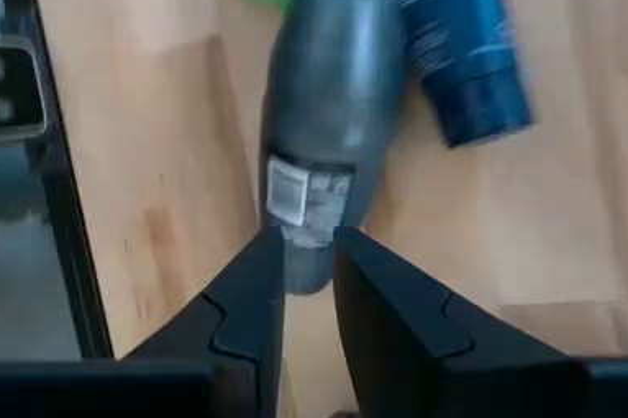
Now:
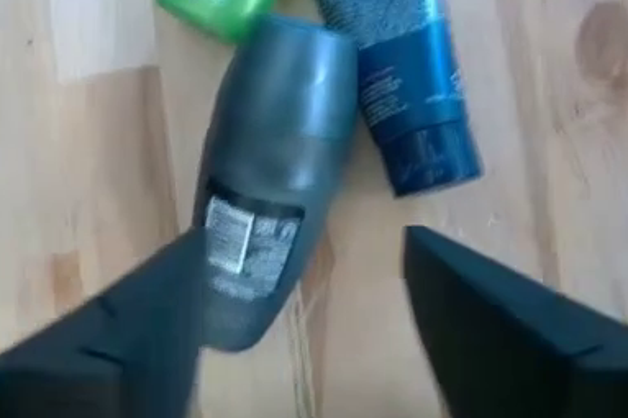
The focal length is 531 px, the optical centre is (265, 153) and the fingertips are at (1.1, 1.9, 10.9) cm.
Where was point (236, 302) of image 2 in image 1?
[302, 251]
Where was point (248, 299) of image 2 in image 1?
[311, 248]
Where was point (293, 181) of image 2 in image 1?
[342, 141]
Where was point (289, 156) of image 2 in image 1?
[338, 118]
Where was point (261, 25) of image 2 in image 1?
out of view
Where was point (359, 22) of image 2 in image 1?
out of view
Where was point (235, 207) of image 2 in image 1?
[292, 166]
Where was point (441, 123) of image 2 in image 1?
[489, 74]
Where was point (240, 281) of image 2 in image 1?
[302, 232]
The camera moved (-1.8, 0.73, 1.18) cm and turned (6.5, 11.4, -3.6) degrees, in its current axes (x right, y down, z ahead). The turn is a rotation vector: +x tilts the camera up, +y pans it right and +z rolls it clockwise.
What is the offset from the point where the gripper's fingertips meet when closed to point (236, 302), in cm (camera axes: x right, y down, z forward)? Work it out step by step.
Same point in image 1: (302, 251)
Lens distortion: small
Without the rotation = (302, 251) rotated by (-6.5, -11.4, 3.6) degrees = (187, 315)
Disparity in x = 187 − 236 = -49 px
Pixels from centre = 187 − 265 = -78 px
Depth = (focal length × move right − pixels from centre × move ahead) ÷ disparity = (531 × (-1.8) − (-78) × 1.18) ÷ (-49) = (-955.8 − (-92.04)) ÷ (-49) = -863.76 ÷ (-49) = 17.6 cm
Right of the camera = (x − centre x) × depth ÷ focal length = (236 − 265) × 17.6 ÷ 531 = -1.0 cm
Down from the camera = (y − centre y) × depth ÷ focal length = (302 − 153) × 17.6 ÷ 531 = 4.9 cm
From the fingertips = (right, down, depth) − fingertips = (-1.0, 4.9, 17.6) − (1.1, 1.9, 10.9) = (-2.1, 3.0, 6.7) cm
Would the fingertips close on that exact spot? no
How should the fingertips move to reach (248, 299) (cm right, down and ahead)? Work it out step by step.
Same point in image 1: (311, 248)
Lens distortion: small
Without the rotation = (311, 248) rotated by (-6.5, -11.4, 3.6) degrees = (197, 312)
Disparity in x = 197 − 248 = -51 px
Pixels from centre = 197 − 265 = -68 px
Depth = (focal length × move right − pixels from centre × move ahead) ÷ disparity = (531 × (-1.8) − (-68) × 1.18) ÷ (-51) = (-955.8 − (-80.24)) ÷ (-51) = -875.56 ÷ (-51) = 17.2 cm
Right of the camera = (x − centre x) × depth ÷ focal length = (248 − 265) × 17.2 ÷ 531 = -0.6 cm
Down from the camera = (y − centre y) × depth ÷ focal length = (299 − 153) × 17.2 ÷ 531 = 4.7 cm
From the fingertips = (right, down, depth) − fingertips = (-0.6, 4.7, 17.2) − (1.1, 1.9, 10.9) = (-1.7, 2.8, 6.3) cm
Would the fingertips close on that exact spot? no
